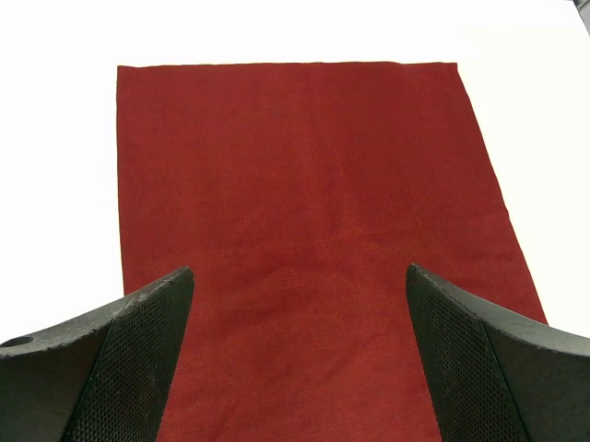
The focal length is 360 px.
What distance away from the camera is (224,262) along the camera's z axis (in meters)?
0.397

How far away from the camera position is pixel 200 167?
42.1 cm

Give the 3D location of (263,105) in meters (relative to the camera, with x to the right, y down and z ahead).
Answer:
(-0.047, -0.151, 0.463)

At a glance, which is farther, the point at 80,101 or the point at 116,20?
the point at 116,20

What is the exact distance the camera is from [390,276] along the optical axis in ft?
1.436

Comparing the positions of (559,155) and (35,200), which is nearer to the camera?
(35,200)

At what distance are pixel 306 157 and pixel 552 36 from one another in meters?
0.552

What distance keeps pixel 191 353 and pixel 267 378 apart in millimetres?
83

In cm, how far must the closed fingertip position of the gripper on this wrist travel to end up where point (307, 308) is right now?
26.6

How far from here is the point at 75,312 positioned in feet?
1.154

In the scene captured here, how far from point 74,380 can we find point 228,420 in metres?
0.330

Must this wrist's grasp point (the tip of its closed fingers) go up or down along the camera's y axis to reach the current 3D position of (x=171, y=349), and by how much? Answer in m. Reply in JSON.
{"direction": "down", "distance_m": 0.025}

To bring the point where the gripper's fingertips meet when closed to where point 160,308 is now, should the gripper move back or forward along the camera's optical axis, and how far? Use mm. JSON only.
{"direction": "back", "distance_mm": 37}

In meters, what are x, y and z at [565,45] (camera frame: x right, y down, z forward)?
(0.483, -0.323, 0.650)

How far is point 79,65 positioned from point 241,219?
0.269 meters

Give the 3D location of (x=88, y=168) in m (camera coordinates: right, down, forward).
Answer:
(-0.233, -0.061, 0.394)

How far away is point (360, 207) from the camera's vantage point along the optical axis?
17.89 inches

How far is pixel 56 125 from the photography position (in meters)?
0.399

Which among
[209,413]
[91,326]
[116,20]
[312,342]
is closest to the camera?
[91,326]

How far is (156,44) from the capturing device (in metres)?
0.456

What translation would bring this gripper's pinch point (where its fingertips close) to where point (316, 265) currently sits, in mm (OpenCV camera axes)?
(21, 31, 271)

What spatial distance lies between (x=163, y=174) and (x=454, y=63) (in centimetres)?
47.4

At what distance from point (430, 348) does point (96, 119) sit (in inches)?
17.10

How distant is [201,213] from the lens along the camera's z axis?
406 millimetres

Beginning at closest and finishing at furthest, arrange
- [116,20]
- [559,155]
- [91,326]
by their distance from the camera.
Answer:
[91,326], [116,20], [559,155]

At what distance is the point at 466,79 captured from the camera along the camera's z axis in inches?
22.20

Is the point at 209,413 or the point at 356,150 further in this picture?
the point at 356,150
